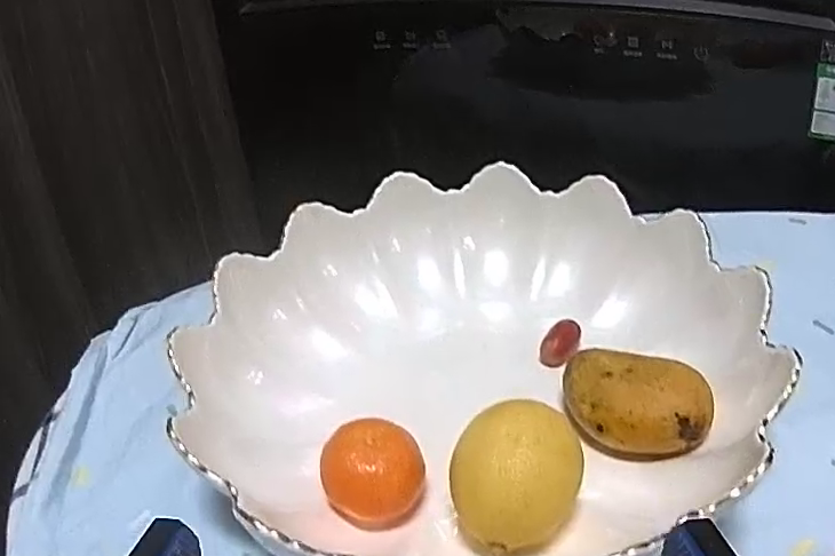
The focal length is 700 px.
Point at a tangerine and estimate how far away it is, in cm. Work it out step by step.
Location: (372, 470)
Edges: (372, 418), (372, 530)
Size in pixels = 530 − 418 = 112 px
True size ≈ 4.7 cm
Distance = focal length × true size / size in pixels = 700 × 4.7 / 112 = 29.4 cm
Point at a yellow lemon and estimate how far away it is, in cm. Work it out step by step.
Location: (515, 476)
Edges: (448, 481), (582, 481)
Size in pixels = 582 − 448 = 134 px
True size ≈ 5.2 cm
Distance = focal length × true size / size in pixels = 700 × 5.2 / 134 = 27.2 cm
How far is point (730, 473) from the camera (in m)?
0.253
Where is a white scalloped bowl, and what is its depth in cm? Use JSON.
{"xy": [315, 354], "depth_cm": 37.5}
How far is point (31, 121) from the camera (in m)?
0.470
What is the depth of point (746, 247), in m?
0.452
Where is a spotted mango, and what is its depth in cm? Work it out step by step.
Location: (637, 402)
Edges: (630, 460), (644, 355)
Size in pixels = √((644 − 630)² + (460 − 355)²) = 106 px
True size ≈ 4.9 cm
Distance = focal length × true size / size in pixels = 700 × 4.9 / 106 = 32.4 cm
